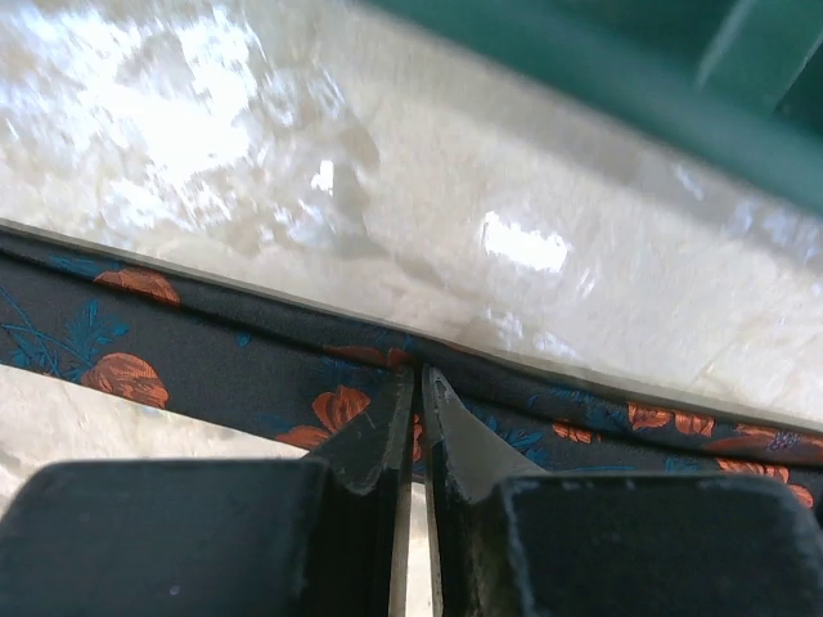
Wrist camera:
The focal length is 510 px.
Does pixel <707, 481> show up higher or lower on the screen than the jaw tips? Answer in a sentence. In the picture, pixel <707, 481> appears lower than the jaw tips.
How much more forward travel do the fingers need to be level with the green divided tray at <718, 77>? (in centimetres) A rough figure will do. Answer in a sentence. Along the gripper's pointing direction, the green divided tray at <718, 77> lies ahead of the fingertips by 3 centimetres.
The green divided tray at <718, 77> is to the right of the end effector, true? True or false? True
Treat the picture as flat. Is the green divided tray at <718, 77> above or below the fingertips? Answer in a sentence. In the picture, the green divided tray at <718, 77> is above the fingertips.
